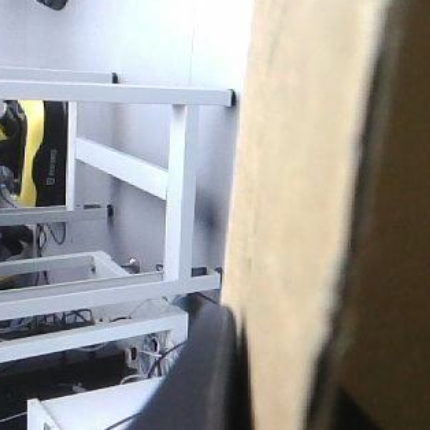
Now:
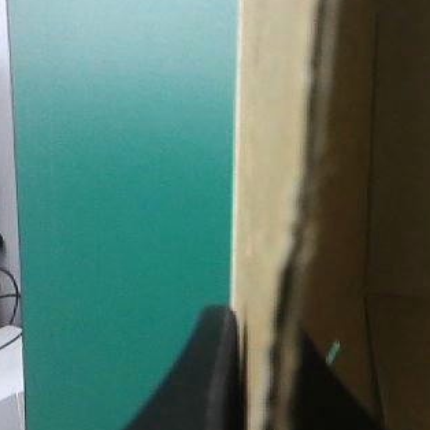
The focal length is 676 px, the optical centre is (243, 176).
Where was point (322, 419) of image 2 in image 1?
on the gripper
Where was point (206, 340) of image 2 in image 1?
on the gripper
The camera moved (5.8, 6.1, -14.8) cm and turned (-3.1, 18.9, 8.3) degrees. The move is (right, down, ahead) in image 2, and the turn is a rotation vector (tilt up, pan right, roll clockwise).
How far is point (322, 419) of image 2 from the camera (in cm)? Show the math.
Same point in image 1: it moves with the camera, so can't triangulate
Depth ≈ 8.0 cm
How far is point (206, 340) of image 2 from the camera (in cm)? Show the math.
Same point in image 1: it moves with the camera, so can't triangulate
Depth ≈ 10.1 cm
